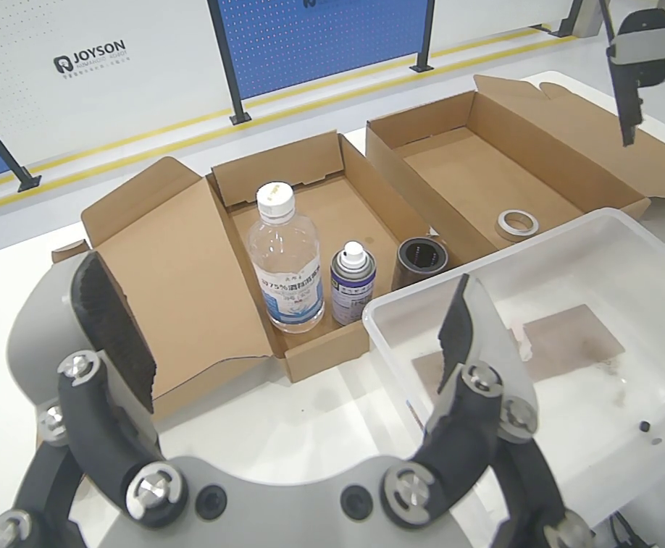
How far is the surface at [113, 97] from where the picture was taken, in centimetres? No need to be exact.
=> 190 centimetres
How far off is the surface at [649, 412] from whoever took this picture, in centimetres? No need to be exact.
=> 35 centimetres
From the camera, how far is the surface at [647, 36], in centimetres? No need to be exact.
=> 24 centimetres
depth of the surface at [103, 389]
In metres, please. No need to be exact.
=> 0.08 metres
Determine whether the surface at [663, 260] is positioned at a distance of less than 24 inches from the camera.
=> yes
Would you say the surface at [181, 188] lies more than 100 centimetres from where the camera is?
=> no
